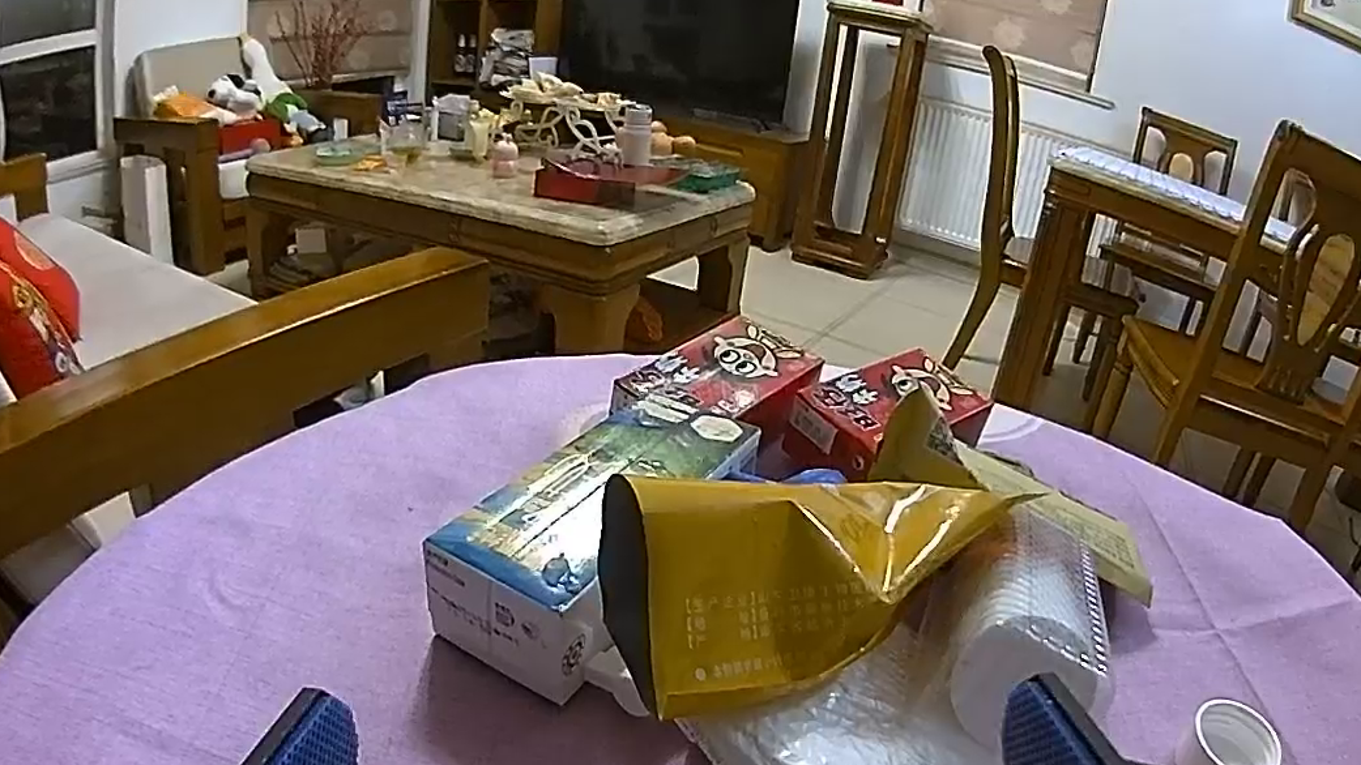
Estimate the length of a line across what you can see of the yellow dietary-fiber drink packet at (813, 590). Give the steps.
True size: about 4.8 cm
Opposite edges: (811, 683), (816, 486)
Size in the image = sqrt((816 - 811)^2 + (683 - 486)^2) = 197 px
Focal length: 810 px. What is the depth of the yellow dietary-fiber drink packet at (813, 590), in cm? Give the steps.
Depth = focal length * true size / size in the image = 810 * 4.8 / 197 = 19.7 cm
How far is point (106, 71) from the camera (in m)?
2.42
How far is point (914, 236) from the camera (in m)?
3.43
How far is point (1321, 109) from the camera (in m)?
2.31
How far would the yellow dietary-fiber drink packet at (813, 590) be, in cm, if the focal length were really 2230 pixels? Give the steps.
Depth = focal length * true size / size in the image = 2230 * 4.8 / 197 = 54.3 cm
